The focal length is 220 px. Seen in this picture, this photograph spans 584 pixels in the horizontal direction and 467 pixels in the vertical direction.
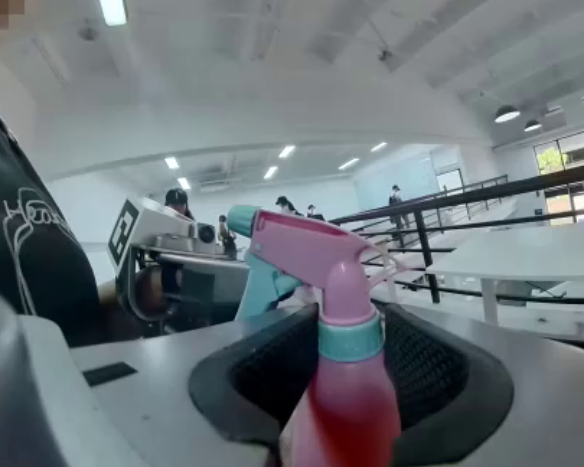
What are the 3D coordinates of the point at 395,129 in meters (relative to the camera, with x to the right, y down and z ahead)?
(1.926, -2.014, 3.539)

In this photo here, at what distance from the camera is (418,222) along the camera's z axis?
163.5 centimetres

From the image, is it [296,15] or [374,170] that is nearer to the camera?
[296,15]

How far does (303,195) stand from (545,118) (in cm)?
829.6

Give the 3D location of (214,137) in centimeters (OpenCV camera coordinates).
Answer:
(-104.5, -118.7, 268.8)

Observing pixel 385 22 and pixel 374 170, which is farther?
pixel 374 170

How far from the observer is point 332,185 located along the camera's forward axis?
7.460m

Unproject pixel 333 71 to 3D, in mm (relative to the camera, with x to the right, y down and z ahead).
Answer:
(573, -2744, 3061)

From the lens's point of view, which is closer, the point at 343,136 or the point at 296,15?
the point at 296,15

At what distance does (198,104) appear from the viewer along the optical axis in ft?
8.486

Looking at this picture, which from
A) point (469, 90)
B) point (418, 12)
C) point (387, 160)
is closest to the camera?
point (418, 12)

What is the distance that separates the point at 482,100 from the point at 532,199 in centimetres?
414.4

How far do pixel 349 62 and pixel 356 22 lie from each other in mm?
986

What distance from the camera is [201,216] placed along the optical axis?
24.016 feet

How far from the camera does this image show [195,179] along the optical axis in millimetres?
7062

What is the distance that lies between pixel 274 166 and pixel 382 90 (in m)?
4.030

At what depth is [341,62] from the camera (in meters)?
3.080

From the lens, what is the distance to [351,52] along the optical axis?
285.7cm

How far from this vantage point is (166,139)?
2536mm

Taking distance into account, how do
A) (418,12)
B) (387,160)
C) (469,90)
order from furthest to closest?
1. (387,160)
2. (469,90)
3. (418,12)

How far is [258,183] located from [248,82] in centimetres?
467.0

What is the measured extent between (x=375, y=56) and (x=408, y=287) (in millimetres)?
3975

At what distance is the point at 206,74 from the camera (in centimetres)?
255.3
